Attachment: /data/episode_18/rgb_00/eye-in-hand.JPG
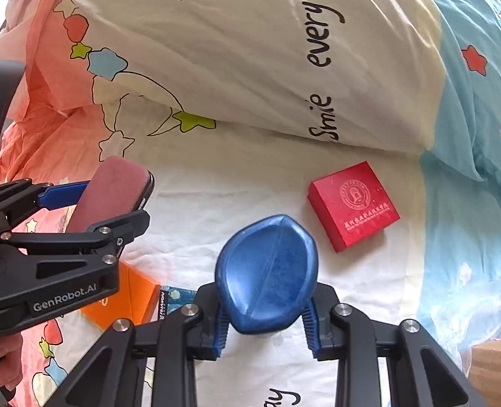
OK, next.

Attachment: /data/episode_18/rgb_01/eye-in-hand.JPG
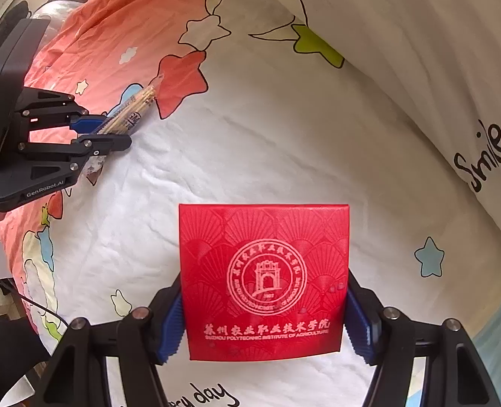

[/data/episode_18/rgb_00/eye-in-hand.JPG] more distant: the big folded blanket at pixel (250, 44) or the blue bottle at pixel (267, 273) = big folded blanket
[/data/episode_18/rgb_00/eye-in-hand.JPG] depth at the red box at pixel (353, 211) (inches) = 8
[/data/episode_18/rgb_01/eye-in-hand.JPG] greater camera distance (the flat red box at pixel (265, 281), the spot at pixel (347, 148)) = spot at pixel (347, 148)
